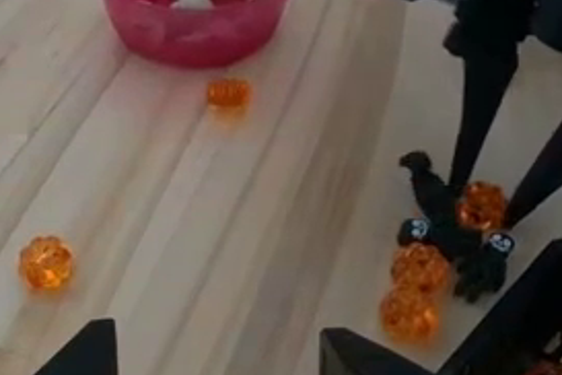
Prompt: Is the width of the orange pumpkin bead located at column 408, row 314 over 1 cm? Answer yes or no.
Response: yes

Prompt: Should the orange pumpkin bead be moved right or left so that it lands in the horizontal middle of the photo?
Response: left

